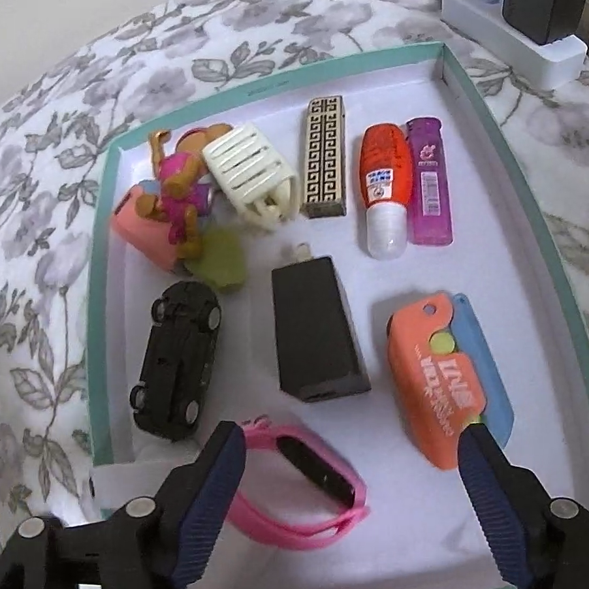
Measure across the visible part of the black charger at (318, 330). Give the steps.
Physical size: about 3.0 cm
Edge pixels: (274, 342), (351, 322)
Apparent size = sqrt((351 - 274)^2 + (342 - 322)^2) = 80 px
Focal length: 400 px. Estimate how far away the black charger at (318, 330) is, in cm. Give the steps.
Distance = focal length * physical size / apparent size = 400 * 3.0 / 80 = 15.0 cm
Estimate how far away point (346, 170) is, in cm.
21.2
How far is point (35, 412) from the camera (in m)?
0.205
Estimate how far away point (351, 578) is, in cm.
15.5
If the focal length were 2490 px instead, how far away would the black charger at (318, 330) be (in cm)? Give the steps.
Distance = focal length * physical size / apparent size = 2490 * 3.0 / 80 = 93.4 cm
